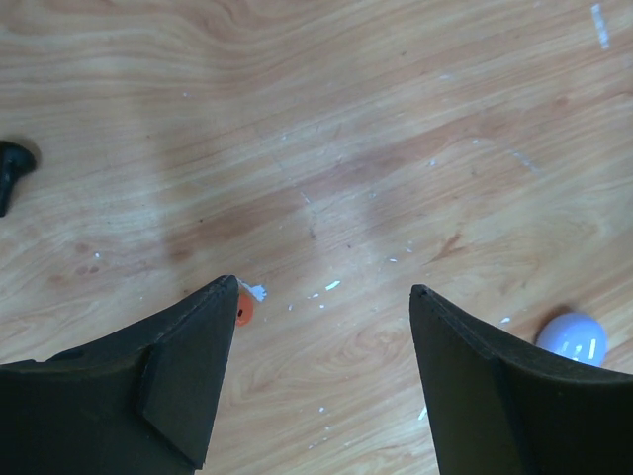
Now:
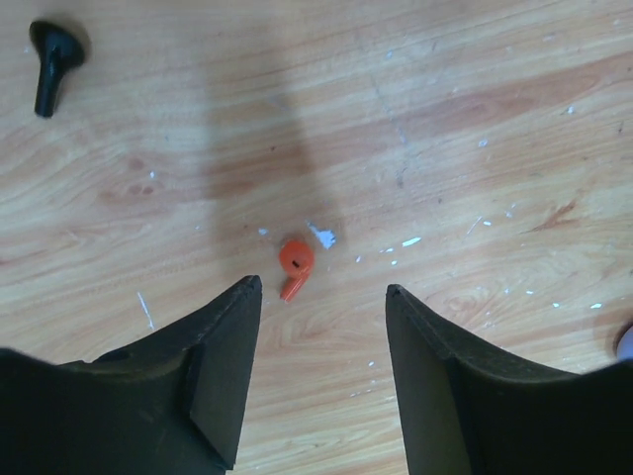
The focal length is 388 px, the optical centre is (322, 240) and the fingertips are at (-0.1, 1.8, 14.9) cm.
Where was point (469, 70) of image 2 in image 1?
[348, 142]
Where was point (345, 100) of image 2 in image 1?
[256, 175]
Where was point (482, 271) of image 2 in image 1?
[399, 303]
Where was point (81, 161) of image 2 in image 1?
[31, 252]
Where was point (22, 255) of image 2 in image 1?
out of view
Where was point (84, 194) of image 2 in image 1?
[33, 281]
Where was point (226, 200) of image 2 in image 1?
[165, 269]
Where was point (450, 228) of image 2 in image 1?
[363, 268]
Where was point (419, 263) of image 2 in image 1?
[345, 303]
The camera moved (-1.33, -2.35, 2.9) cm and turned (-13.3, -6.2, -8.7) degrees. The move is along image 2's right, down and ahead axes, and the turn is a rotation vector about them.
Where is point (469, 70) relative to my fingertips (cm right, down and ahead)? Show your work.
In image 1: (348, 142)
Lens distortion: small
Corrected for the turn = (348, 142) rotated by (13.3, 6.2, 8.7) degrees = (419, 45)
Disparity in x = 419 − 469 = -50 px
Pixels from centre = 419 − 322 = 97 px
Depth = (focal length × move right − pixels from centre × move ahead) / disparity = (388 × (-1.33) − 97 × 2.9) / (-50) = (-516.04 − 281.3) / (-50) = -797.34 / (-50) = 15.9 cm
Right of the camera ≈ 6.1 cm
Down from the camera ≈ -7.1 cm
From the fingertips = (right, down, depth) − fingertips = (6.1, -7.1, 15.9) − (-0.1, 1.8, 14.9) = (6.2, -8.9, 1.0) cm
Between the fingers? no
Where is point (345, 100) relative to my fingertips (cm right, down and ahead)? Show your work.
In image 1: (256, 175)
Lens distortion: small
Corrected for the turn = (256, 175) rotated by (13.3, 6.2, 8.7) degrees = (314, 72)
Disparity in x = 314 − 345 = -31 px
Pixels from centre = 314 − 322 = -8 px
Depth = (focal length × move right − pixels from centre × move ahead) / disparity = (388 × (-1.33) − (-8) × 2.9) / (-31) = (-516.04 − (-23.2)) / (-31) = -492.84 / (-31) = 15.9 cm
Right of the camera = (x − centre x) × depth / focal length = (345 − 322) × 15.9 / 388 = 0.9 cm
Down from the camera = (y − centre y) × depth / focal length = (100 − 240) × 15.9 / 388 = -5.7 cm
From the fingertips = (right, down, depth) − fingertips = (0.9, -5.7, 15.9) − (-0.1, 1.8, 14.9) = (1.0, -7.5, 1.0) cm
Between the fingers? no
